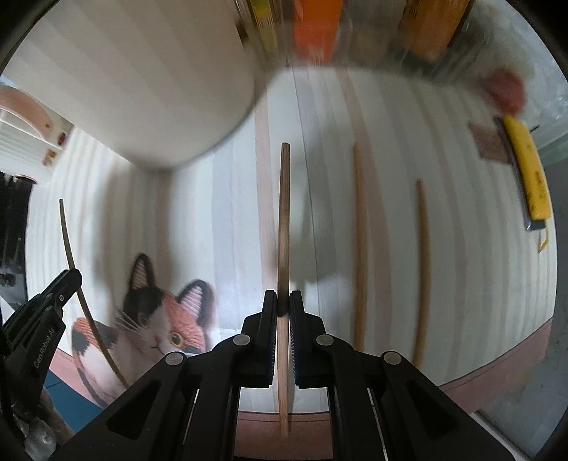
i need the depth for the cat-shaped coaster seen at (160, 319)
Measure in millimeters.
170 millimeters
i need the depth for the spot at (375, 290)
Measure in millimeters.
152 millimeters
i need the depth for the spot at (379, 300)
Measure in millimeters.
151 millimeters
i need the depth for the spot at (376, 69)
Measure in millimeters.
164 millimeters
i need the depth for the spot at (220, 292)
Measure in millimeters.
165 millimeters
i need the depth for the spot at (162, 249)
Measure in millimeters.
174 millimeters
